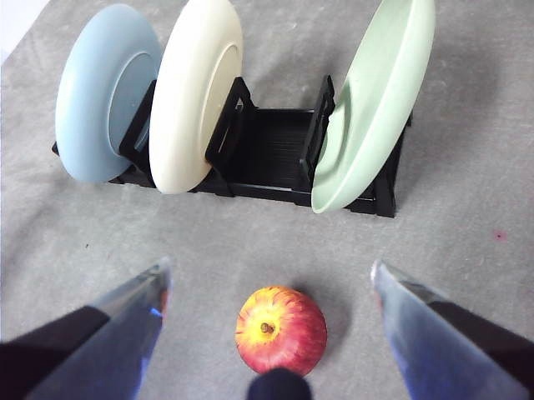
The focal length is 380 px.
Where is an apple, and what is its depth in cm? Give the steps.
Pixel: (282, 330)
Endpoints: (235, 327), (327, 332)
Apparent span = sqrt((327 - 235)^2 + (332 - 327)^2) = 92 px
Actual span ≈ 7.2 cm
Depth = focal length * actual span / apparent span = 380 * 7.2 / 92 = 29.7 cm
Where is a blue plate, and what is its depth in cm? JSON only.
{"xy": [99, 92], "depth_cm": 35.3}
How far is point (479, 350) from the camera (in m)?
0.079
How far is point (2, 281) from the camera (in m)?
0.490
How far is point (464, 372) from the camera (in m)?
0.083
